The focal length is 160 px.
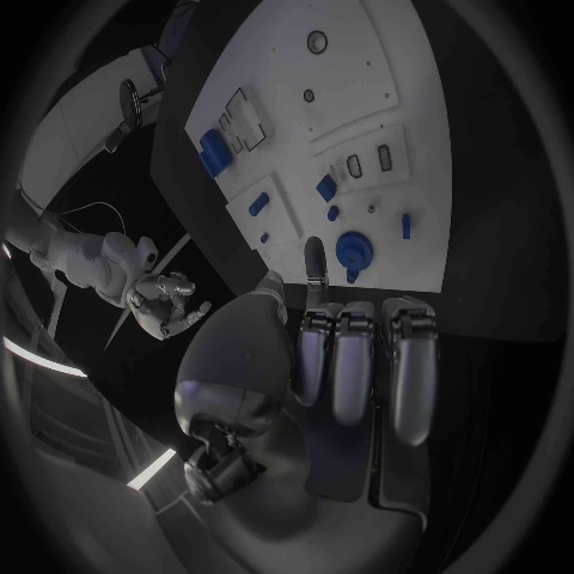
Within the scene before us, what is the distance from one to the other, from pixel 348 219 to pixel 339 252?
4.9cm

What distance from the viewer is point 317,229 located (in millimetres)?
269

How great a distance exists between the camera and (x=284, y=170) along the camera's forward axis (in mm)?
222

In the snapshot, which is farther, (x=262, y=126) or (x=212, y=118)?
(x=212, y=118)

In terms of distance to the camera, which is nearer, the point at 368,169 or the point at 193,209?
the point at 368,169

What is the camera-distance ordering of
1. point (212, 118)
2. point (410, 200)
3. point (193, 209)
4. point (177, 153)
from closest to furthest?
point (410, 200), point (212, 118), point (177, 153), point (193, 209)

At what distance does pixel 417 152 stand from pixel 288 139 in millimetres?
161

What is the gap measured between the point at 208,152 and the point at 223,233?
0.817ft

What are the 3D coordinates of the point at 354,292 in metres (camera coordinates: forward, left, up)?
(0.334, -0.139, -0.008)

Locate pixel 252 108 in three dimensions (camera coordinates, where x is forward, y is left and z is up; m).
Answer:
(0.156, 0.048, 0.185)

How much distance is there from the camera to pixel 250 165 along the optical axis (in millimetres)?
241

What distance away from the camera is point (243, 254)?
46.7 cm

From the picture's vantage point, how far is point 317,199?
0.230 metres

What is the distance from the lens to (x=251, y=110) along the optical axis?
0.518 feet

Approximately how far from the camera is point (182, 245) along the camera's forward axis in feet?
4.269

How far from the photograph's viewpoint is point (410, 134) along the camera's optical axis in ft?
0.365

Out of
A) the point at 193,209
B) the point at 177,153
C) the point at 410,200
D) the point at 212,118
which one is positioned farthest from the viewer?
the point at 193,209

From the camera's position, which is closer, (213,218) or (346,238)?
(346,238)

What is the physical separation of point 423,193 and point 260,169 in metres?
0.241

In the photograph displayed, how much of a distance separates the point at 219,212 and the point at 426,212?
17.12 inches

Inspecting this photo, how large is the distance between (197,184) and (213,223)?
10.5 cm

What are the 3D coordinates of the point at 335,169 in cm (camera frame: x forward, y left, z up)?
(17.8, -5.6, 11.9)

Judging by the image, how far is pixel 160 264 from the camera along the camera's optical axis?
1.158 metres
